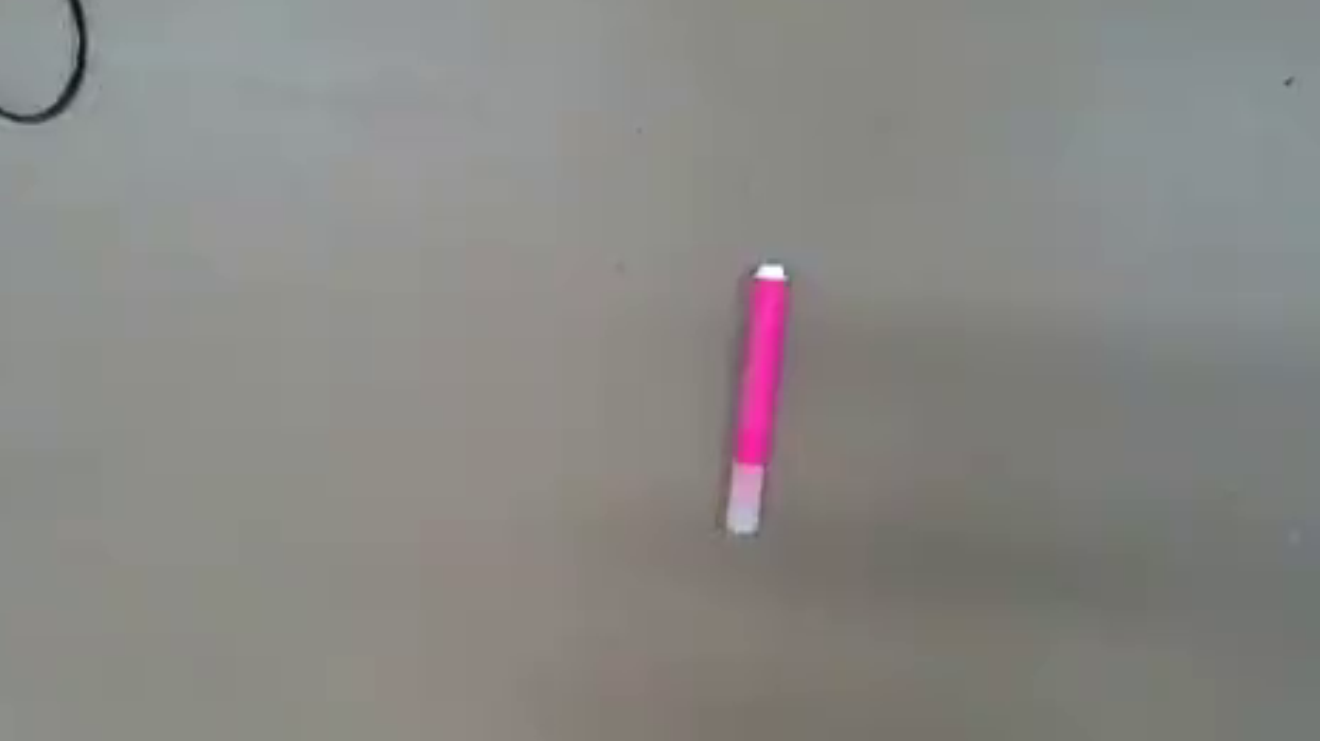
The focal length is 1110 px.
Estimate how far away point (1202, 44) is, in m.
0.499
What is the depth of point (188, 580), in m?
0.581
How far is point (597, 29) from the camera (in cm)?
50.5
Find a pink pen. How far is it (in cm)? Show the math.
Pixel: (753, 398)
Endpoints: (741, 536), (771, 265)
Size in pixels = sqrt((771 - 741)^2 + (536 - 265)^2) = 273 px
Physical size: about 13.4 cm
Distance from the camera = focal length * physical size / size in pixels = 1110 * 13.4 / 273 = 54.5 cm
